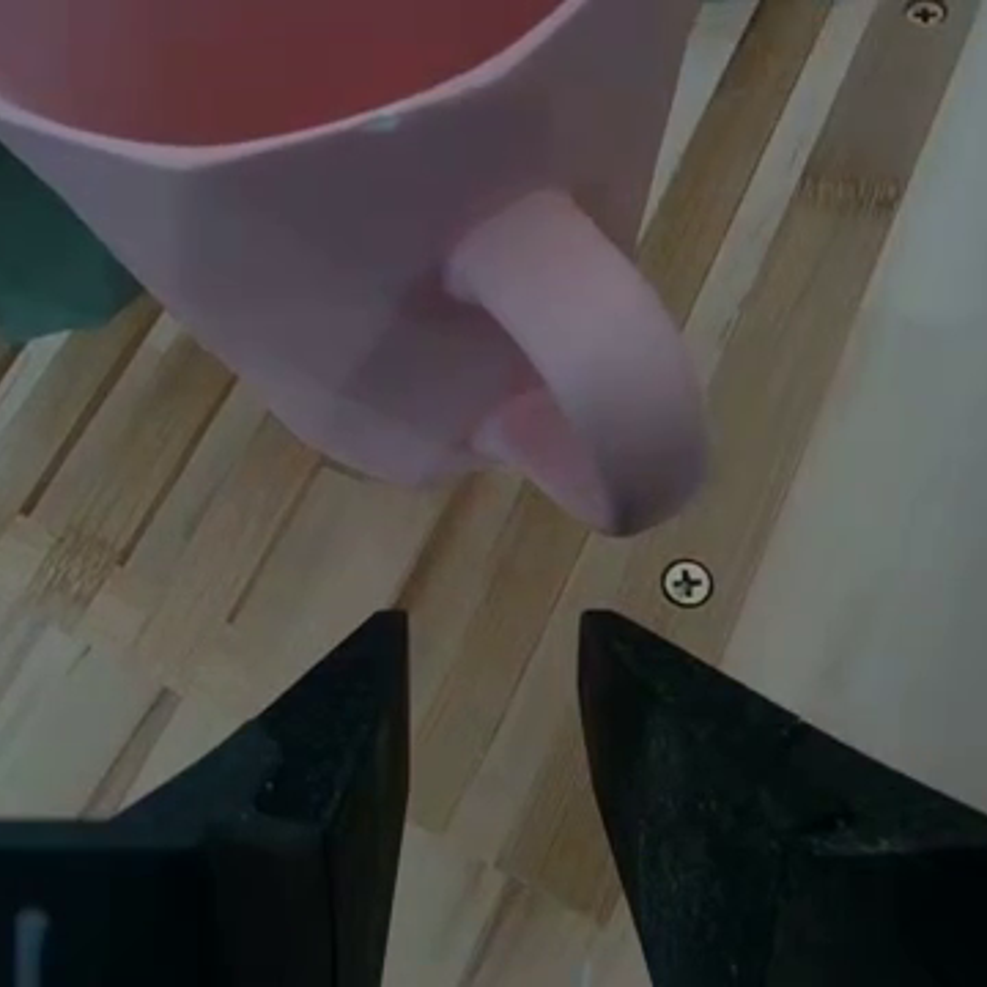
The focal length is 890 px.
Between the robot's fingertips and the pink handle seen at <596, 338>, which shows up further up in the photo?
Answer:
The pink handle seen at <596, 338> is further up in the photo.
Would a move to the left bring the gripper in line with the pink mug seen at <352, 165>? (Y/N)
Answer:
Y.
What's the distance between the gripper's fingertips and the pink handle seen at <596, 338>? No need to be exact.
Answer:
5 cm, roughly.
